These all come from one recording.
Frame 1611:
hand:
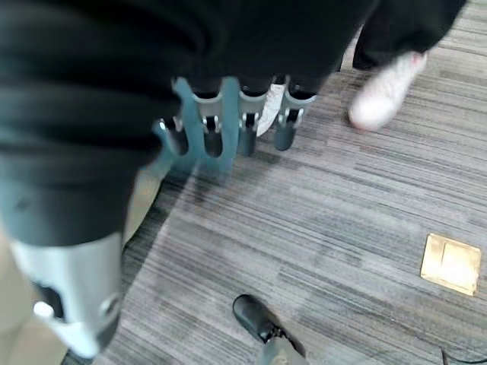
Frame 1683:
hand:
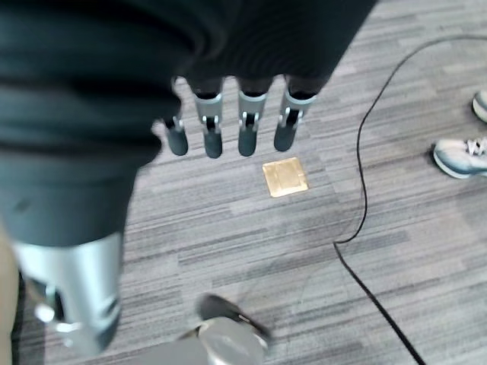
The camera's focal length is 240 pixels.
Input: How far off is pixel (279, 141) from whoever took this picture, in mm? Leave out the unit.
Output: 163
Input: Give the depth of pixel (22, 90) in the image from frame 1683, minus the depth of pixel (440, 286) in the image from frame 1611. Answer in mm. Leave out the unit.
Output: -463
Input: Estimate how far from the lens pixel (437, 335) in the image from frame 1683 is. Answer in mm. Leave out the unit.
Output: 492
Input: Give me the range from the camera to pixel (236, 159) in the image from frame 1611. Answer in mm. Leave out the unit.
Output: 685
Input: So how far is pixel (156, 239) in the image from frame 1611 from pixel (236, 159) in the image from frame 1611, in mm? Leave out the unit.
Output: 314
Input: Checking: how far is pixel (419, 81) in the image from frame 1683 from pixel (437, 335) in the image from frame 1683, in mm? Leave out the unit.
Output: 691
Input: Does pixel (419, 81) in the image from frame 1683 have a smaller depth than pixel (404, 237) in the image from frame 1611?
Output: No.
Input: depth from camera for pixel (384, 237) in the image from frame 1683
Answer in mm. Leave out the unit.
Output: 568
